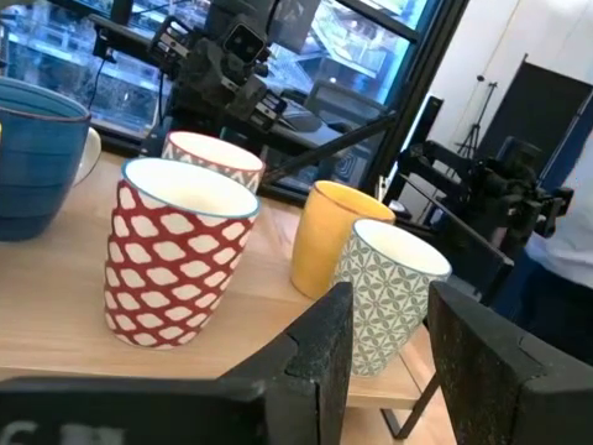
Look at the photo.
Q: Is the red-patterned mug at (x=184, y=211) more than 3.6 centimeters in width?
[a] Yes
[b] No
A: a
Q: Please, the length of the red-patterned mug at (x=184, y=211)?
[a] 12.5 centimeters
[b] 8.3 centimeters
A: a
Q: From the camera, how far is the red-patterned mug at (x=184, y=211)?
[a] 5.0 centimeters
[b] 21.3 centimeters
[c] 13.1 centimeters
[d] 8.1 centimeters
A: b
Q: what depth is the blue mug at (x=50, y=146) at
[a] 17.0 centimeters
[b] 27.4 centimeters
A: b
